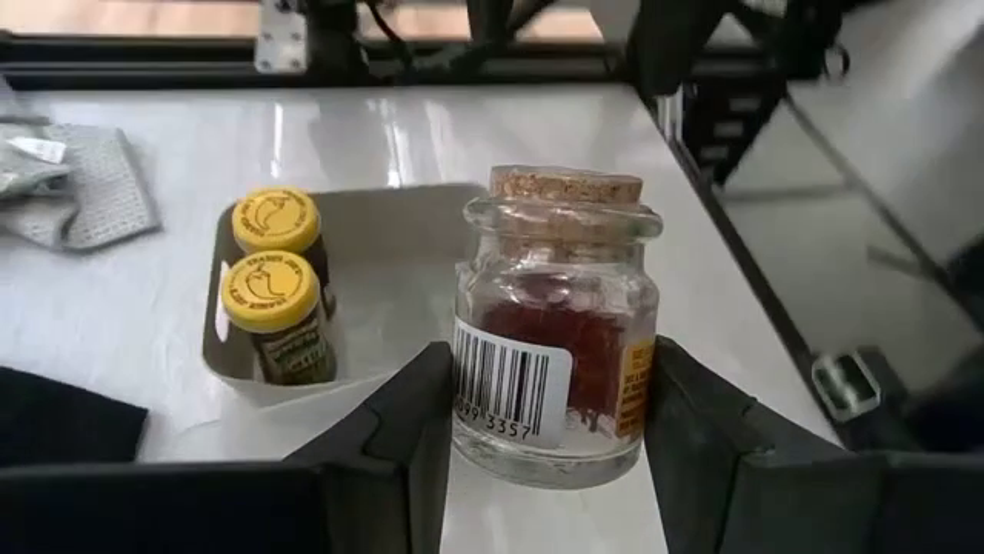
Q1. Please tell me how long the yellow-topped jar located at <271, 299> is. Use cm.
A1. 8.2 centimeters

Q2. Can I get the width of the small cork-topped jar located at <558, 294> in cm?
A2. 3.6 centimeters

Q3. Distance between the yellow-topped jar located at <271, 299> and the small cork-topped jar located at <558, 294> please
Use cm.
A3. 22.0 centimeters

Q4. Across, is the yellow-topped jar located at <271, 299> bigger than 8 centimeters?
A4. nope

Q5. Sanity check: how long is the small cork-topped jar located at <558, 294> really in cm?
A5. 5.5 centimeters

